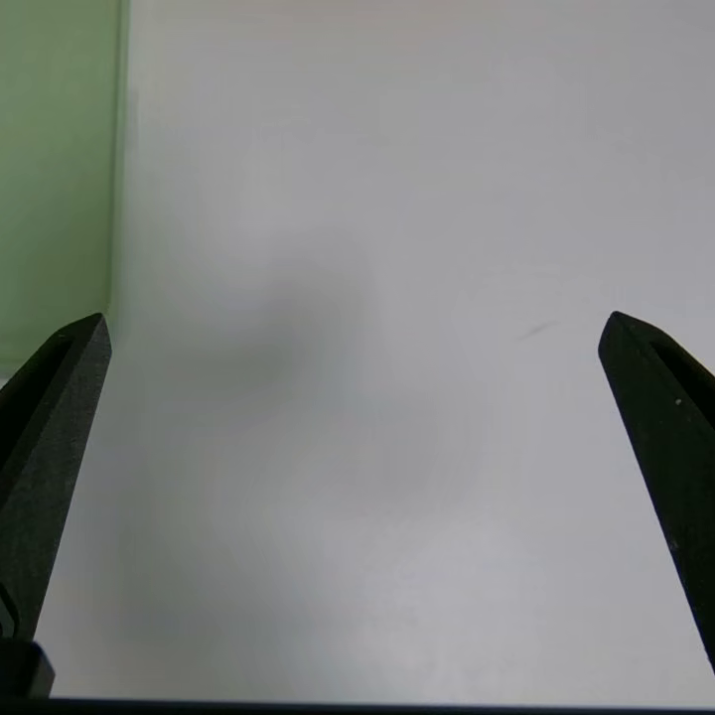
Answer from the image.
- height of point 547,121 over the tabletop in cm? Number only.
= 0.0
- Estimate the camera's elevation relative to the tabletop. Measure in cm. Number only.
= 30.1
